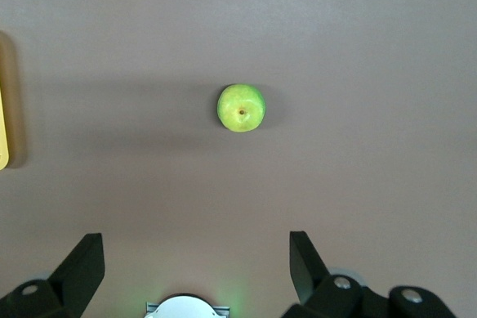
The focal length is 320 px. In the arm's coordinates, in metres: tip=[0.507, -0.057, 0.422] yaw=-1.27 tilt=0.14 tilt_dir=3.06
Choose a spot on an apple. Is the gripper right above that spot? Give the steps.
Apple: at (241, 108)
Spot straight below the gripper: (220, 103)
Gap right in the picture ≈ 0.035 m
Gap up in the picture ≈ -0.006 m
Picture right, in the arm's axes = (cos(yaw), sin(yaw)) = (cos(-1.27), sin(-1.27)) = (0.296, -0.955)
Picture up, in the arm's axes = (-sin(yaw), cos(yaw)) = (0.955, 0.296)
Move = gap right * picture right + gap up * picture up = 0.035 * (0.296, -0.955) + (-0.006) * (0.955, 0.296) = (0.005, -0.035) m
Target = tip + move = (0.507, -0.057) + (0.005, -0.035) = (0.512, -0.092) m
Length of the move = sqrt(0.005^2 + (-0.035)^2) = 0.035 m
Lined up (within 0.02 m)? 0.035 >= 0.02, so no
